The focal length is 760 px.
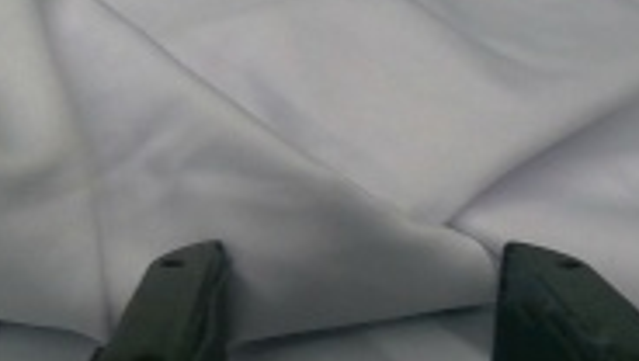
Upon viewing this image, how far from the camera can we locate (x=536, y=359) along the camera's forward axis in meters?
0.085

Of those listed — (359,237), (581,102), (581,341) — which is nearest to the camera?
(581,341)

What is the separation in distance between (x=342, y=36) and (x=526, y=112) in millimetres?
40

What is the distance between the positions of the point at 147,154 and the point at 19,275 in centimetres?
2.6

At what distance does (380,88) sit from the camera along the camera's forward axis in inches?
5.75

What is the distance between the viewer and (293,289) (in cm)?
11.0

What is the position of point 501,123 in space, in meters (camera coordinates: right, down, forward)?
(0.033, -0.010, 0.138)

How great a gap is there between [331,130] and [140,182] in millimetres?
38

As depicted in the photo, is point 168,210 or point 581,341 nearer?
point 581,341

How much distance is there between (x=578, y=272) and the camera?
90 millimetres

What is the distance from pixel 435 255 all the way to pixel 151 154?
45 millimetres

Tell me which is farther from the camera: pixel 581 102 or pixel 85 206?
pixel 581 102

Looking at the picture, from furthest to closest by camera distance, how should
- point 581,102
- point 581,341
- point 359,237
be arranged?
1. point 581,102
2. point 359,237
3. point 581,341

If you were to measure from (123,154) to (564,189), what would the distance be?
0.255 feet

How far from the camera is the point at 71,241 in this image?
4.34 inches

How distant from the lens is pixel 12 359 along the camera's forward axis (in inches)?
4.54

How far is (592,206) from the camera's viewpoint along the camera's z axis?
13.3 centimetres

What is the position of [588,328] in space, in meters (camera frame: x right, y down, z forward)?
(0.028, 0.015, 0.077)

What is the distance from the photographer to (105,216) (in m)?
0.116

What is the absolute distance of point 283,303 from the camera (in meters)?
0.110

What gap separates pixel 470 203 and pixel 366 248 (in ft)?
0.099

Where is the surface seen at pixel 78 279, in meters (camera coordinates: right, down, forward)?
(-0.035, 0.015, 0.109)

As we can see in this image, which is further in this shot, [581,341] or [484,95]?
[484,95]
